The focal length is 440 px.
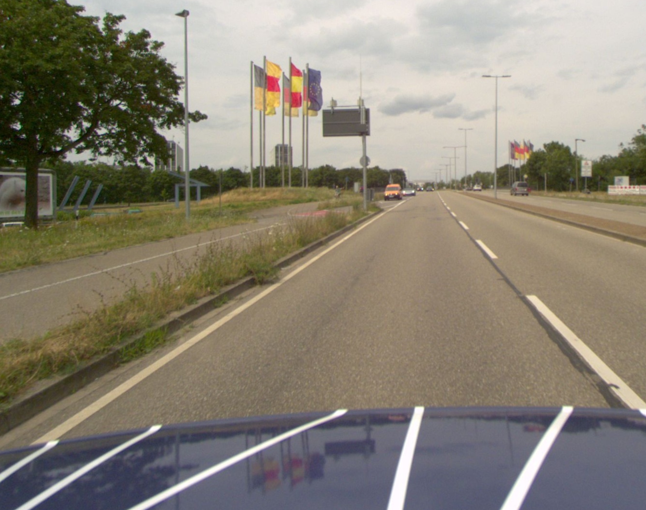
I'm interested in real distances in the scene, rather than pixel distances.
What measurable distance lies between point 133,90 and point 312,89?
43085mm

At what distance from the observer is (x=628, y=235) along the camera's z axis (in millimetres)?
10023

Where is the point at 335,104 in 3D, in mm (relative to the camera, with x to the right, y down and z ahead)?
(821, -8351, 23980)

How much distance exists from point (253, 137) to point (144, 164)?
1569 inches

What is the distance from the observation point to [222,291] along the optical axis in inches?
278

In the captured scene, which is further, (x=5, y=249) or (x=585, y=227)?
(x=5, y=249)

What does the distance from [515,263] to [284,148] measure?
215ft

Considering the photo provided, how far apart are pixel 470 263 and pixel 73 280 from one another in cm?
705

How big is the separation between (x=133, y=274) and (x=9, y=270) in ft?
6.89

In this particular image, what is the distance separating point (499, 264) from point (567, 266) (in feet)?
4.27

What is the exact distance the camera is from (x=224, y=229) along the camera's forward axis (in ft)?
53.8

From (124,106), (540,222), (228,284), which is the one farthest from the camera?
(124,106)

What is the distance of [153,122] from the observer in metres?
25.8

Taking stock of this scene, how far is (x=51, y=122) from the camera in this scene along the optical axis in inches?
839

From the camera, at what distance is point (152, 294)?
728 centimetres

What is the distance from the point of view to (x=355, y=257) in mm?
10493

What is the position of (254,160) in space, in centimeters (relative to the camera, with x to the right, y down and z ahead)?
(-926, -1396, 6646)

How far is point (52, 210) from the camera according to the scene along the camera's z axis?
6187 cm

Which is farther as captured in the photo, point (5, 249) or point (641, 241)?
point (5, 249)

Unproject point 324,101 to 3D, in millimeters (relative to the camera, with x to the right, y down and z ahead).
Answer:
(616, -22678, 63765)

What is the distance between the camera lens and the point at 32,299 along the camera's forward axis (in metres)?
7.42

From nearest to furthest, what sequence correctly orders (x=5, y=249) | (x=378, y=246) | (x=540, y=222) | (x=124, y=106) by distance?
(x=378, y=246)
(x=5, y=249)
(x=540, y=222)
(x=124, y=106)

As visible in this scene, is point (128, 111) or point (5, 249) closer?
point (5, 249)
